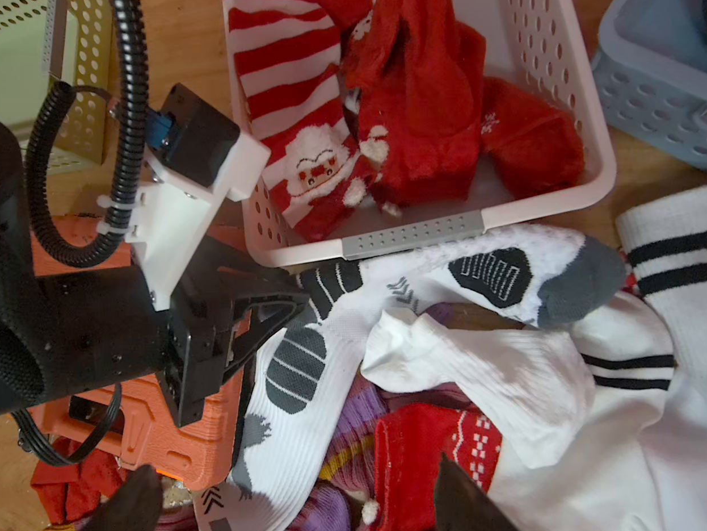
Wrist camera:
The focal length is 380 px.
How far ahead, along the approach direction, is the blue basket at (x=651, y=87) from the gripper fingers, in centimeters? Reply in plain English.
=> The gripper's remaining advance to be level with the blue basket at (x=651, y=87) is 16.3 centimeters.
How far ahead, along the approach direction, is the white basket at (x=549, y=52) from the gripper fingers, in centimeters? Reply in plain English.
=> The gripper's remaining advance to be level with the white basket at (x=549, y=52) is 19.8 centimeters.
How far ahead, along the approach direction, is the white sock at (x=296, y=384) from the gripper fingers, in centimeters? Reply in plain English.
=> The gripper's remaining advance to be level with the white sock at (x=296, y=384) is 15.1 centimeters.
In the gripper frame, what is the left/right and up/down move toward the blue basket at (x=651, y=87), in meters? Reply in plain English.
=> To center the blue basket at (x=651, y=87) on the tool axis, the gripper moves 0.189 meters right and 0.077 meters up.
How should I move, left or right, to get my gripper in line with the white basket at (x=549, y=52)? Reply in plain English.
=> From the hand's current position, the white basket at (x=549, y=52) is to the right.
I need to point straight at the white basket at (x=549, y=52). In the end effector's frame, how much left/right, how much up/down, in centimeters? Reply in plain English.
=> To line the gripper up with the white basket at (x=549, y=52) in its own frame, it should move 14.9 centimeters right and 9.3 centimeters up.
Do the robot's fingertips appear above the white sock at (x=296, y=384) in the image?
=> No.
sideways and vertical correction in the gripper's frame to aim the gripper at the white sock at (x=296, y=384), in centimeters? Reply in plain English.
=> To center the white sock at (x=296, y=384) on the tool axis, the gripper moves 0.3 centimeters left and 10.7 centimeters down.
